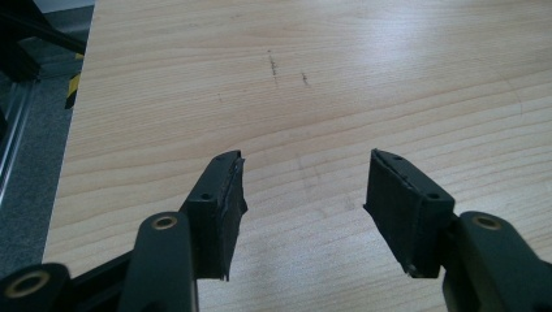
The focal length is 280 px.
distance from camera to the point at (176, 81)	217 mm
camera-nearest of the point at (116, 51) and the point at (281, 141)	The point at (281, 141)
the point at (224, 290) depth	139 mm
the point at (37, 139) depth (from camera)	1013 mm
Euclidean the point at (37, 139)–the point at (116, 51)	1065 mm
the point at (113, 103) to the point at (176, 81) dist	48 mm
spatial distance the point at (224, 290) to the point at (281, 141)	93 mm
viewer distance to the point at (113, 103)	208 mm
